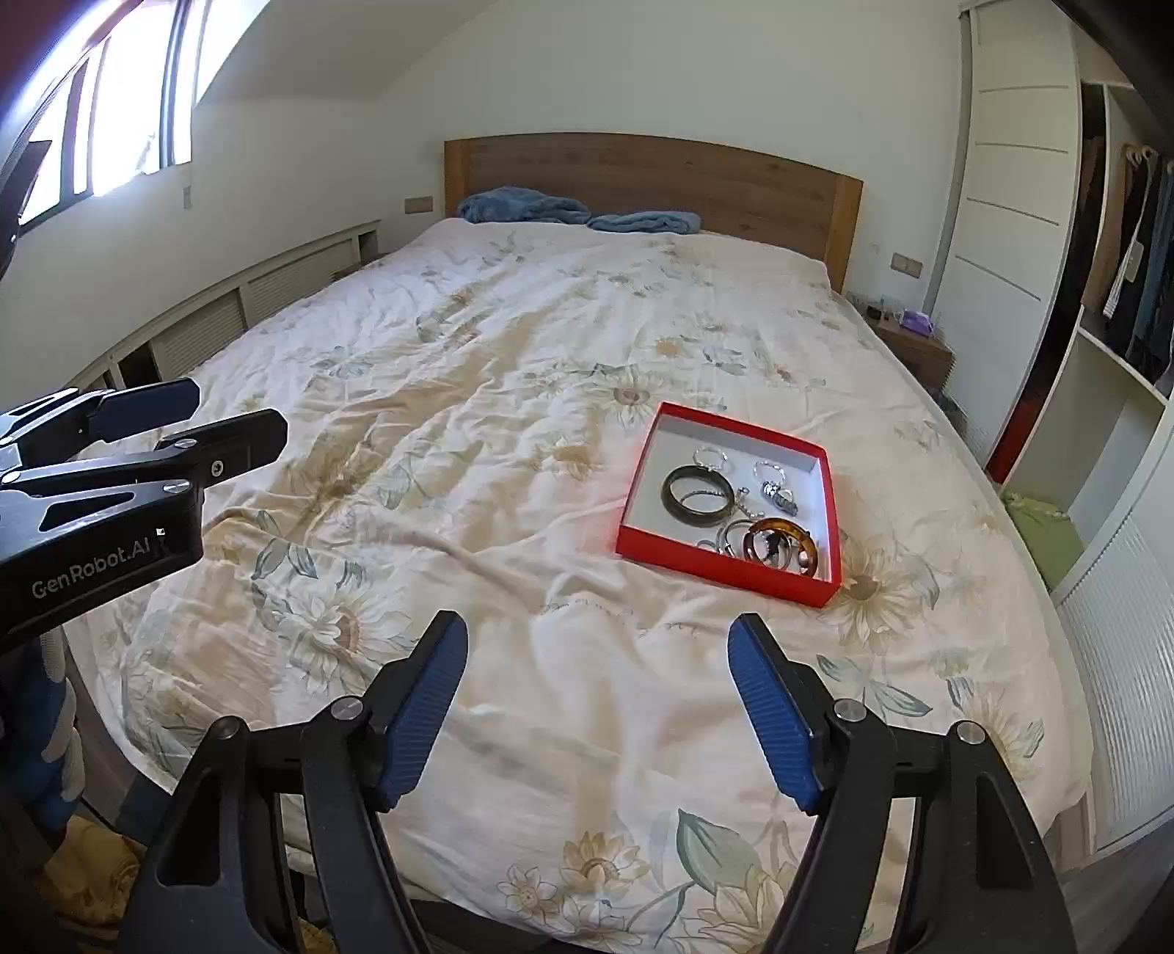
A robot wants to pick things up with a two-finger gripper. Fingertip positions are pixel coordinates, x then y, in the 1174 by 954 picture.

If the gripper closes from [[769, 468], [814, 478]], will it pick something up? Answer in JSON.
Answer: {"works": false, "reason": "misses"}

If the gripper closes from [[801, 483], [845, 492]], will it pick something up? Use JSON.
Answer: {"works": true}

